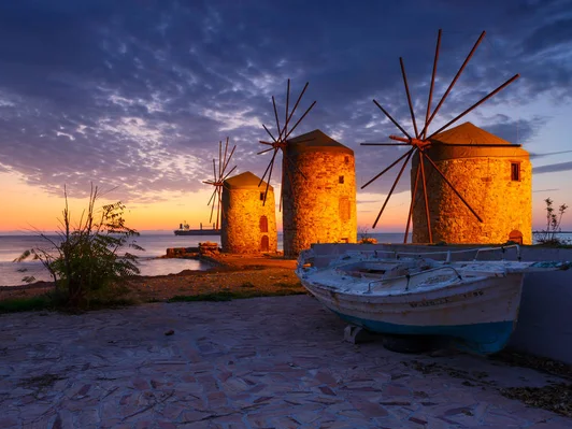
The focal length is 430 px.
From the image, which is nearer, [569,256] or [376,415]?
[376,415]

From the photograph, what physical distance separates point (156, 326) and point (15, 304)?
3375mm

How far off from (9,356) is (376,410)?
4318 mm

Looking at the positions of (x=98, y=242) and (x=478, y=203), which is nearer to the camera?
(x=98, y=242)

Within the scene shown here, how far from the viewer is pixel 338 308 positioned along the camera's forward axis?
5937 millimetres

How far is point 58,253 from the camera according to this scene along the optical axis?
8.58 meters

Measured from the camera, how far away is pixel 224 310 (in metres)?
8.34

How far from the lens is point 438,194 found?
15.0 metres

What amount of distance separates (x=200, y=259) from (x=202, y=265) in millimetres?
3788

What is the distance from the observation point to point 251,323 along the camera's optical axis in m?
7.12

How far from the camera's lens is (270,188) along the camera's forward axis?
1288 inches

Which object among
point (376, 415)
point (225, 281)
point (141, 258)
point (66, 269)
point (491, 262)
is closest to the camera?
point (376, 415)

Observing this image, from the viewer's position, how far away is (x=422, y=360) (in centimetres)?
495

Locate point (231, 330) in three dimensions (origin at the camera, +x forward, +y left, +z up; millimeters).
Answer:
(6569, 821, -1759)

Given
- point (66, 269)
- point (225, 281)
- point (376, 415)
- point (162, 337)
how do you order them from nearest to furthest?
point (376, 415), point (162, 337), point (66, 269), point (225, 281)

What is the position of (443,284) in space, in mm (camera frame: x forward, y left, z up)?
(4312, -1577, -700)

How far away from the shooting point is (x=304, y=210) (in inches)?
856

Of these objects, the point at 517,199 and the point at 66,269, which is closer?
the point at 66,269

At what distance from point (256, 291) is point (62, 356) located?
5869 millimetres

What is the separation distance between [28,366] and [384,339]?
4.26m

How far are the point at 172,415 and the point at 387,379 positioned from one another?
83.4 inches

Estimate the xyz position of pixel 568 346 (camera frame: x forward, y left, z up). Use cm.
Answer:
(454, -299, -140)

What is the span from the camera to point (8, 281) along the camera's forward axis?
22.7 metres
